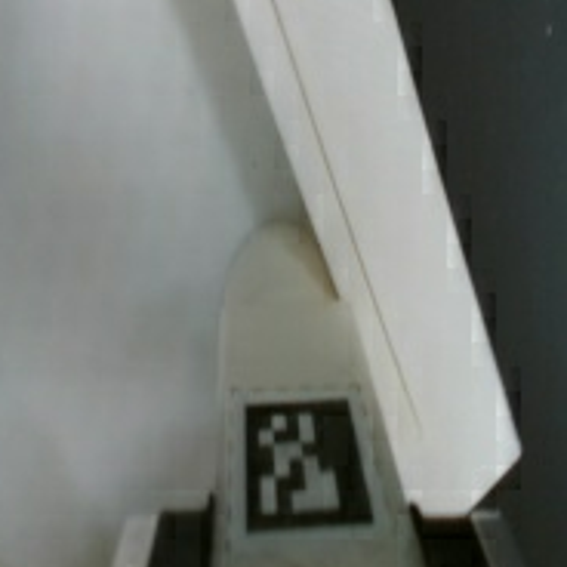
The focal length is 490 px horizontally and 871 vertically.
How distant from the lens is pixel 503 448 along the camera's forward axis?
12.8 centimetres

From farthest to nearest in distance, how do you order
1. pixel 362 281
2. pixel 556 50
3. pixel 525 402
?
pixel 525 402, pixel 556 50, pixel 362 281

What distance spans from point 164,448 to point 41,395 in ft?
0.12

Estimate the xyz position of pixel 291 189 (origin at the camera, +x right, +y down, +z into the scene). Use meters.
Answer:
(0.002, -0.015, 0.136)

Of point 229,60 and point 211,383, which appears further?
point 211,383

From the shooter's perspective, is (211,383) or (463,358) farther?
(211,383)

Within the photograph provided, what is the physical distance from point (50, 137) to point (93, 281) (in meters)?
0.03

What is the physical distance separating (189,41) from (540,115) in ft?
0.32

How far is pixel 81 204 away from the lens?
13.4 centimetres

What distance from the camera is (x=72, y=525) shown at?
15.6 cm

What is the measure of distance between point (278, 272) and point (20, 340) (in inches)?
3.05

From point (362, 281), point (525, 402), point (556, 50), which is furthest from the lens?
point (525, 402)

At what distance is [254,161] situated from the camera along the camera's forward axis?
0.13 metres

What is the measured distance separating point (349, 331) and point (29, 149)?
3.57 inches

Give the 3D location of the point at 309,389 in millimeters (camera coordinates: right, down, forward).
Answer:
(5, 11, 86)

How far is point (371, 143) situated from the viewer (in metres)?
0.11

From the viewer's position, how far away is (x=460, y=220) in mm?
144

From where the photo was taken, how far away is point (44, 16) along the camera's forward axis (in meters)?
0.12

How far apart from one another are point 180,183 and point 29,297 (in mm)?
48

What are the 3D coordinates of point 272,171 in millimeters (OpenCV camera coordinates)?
(-3, -18, 135)

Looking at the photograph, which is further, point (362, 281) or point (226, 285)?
point (226, 285)

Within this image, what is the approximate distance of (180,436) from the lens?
152 millimetres

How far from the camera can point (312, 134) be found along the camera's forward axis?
107 millimetres
